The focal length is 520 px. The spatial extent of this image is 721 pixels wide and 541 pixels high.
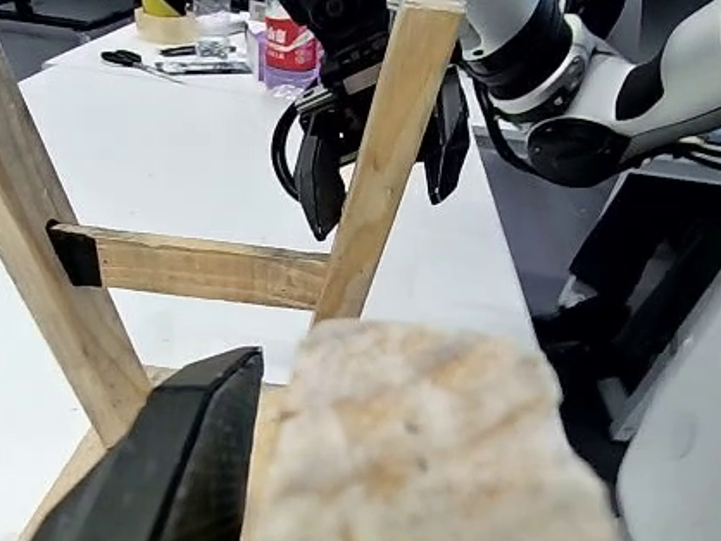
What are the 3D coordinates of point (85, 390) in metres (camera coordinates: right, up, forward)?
(-0.128, -0.056, 0.236)

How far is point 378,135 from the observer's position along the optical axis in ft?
0.570

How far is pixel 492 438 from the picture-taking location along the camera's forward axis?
61mm

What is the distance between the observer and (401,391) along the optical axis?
66 millimetres

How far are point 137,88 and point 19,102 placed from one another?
729 millimetres

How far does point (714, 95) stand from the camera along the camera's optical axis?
1.118 feet

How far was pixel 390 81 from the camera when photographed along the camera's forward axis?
0.545 ft

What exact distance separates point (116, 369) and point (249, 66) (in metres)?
0.873

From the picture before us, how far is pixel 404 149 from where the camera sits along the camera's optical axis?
0.175 metres

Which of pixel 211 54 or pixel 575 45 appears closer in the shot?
pixel 575 45

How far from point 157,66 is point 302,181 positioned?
2.547 feet

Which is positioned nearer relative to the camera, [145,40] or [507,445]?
[507,445]

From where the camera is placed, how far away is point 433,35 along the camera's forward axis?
0.159 meters

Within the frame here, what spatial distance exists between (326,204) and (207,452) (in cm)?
21.7

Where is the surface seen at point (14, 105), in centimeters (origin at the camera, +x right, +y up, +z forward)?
(-11.5, 5.4, 18.1)

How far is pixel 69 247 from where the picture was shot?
20.1 centimetres

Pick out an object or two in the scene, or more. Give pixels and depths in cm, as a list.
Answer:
- crossbar [202,267]: 20.2 cm

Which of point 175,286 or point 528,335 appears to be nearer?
point 175,286
